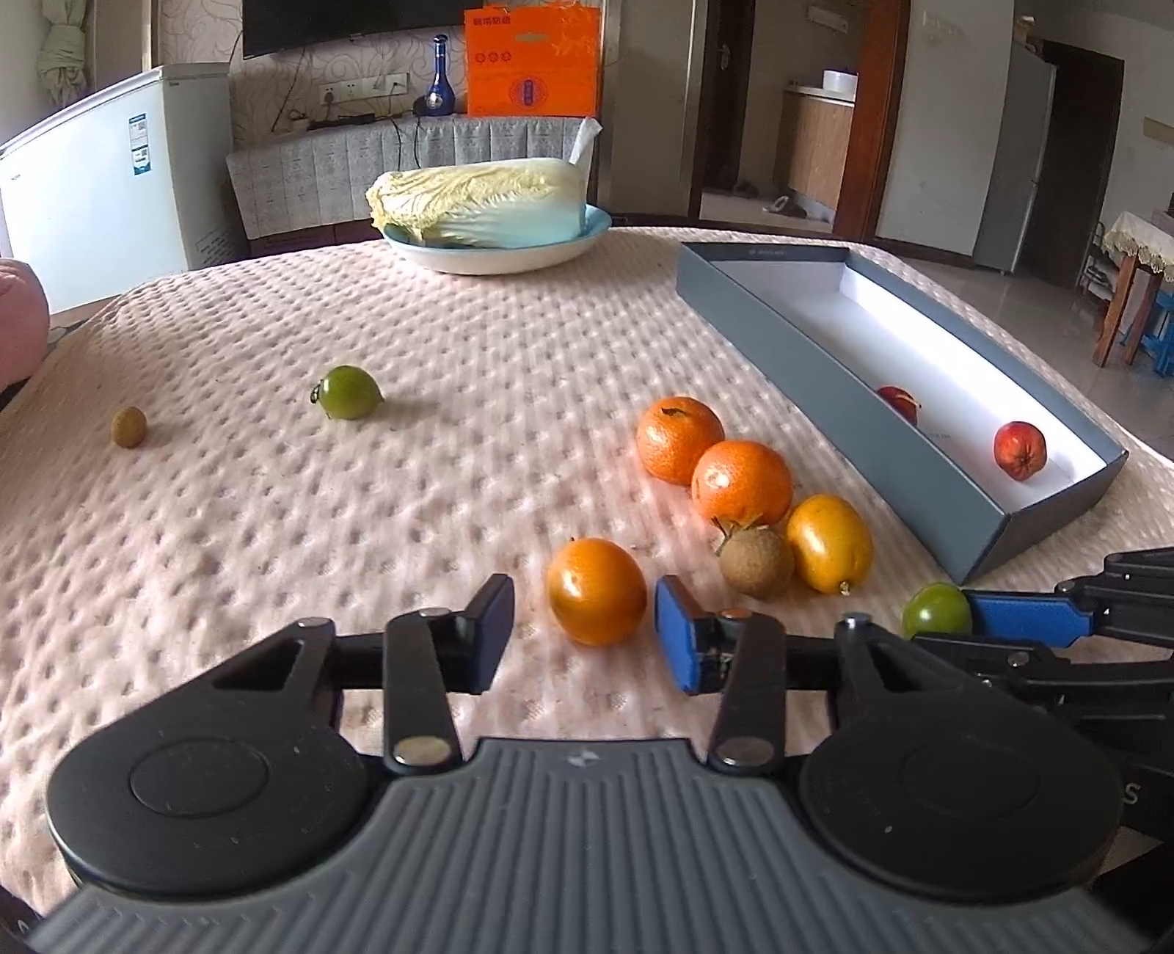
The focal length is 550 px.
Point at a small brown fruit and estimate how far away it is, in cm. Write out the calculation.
Pixel: (756, 561)
Edges: (741, 592), (772, 530)
Size in the image = sqrt((772 - 741)^2 + (592 - 530)^2) = 69 px
Physical size ≈ 2.4 cm
Distance from the camera = focal length * physical size / size in the image = 550 * 2.4 / 69 = 19.1 cm
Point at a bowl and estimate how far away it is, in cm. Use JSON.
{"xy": [536, 256], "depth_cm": 39.6}
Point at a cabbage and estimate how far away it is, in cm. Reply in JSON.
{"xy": [511, 203], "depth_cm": 41.0}
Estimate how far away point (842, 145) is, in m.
2.413
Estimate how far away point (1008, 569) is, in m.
0.192
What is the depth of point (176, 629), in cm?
15.5
